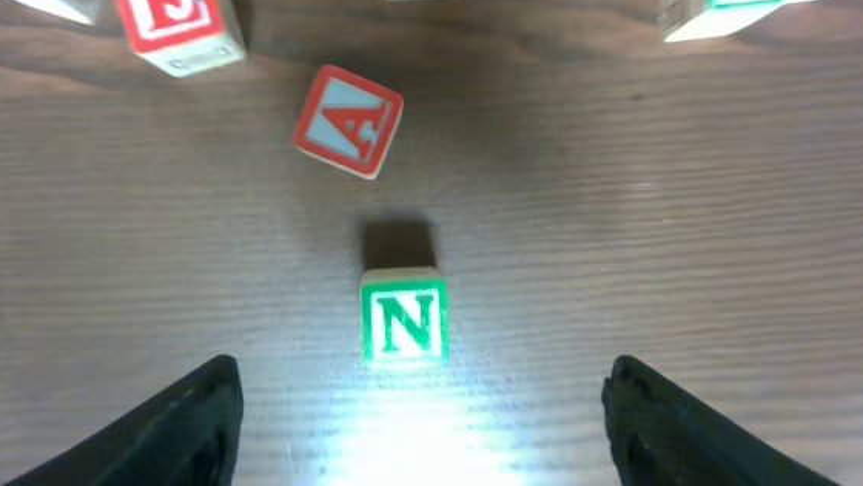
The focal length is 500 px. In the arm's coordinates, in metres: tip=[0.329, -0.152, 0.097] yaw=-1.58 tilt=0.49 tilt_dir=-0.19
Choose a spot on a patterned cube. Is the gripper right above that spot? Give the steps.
Patterned cube: at (404, 292)
Where the gripper would land: (396, 313)
Error right in the picture ≈ 0.003 m
Error up in the picture ≈ 0.007 m
Picture right, in the arm's axes = (cos(yaw), sin(yaw)) = (cos(-1.58), sin(-1.58)) = (-0.009, -1.000)
Picture up, in the arm's axes = (-sin(yaw), cos(yaw)) = (1.000, -0.009)
Move = error right × picture right + error up × picture up = 0.003 × (-0.009, -1.000) + 0.007 × (1.000, -0.009) = (0.007, -0.003) m
Target = tip + move = (0.329, -0.152) + (0.007, -0.003) = (0.336, -0.155) m
Length of the move = √(0.007² + (-0.003)²) = 0.008 m
Lined up (within 0.02 m)? 0.008 < 0.02, so yes
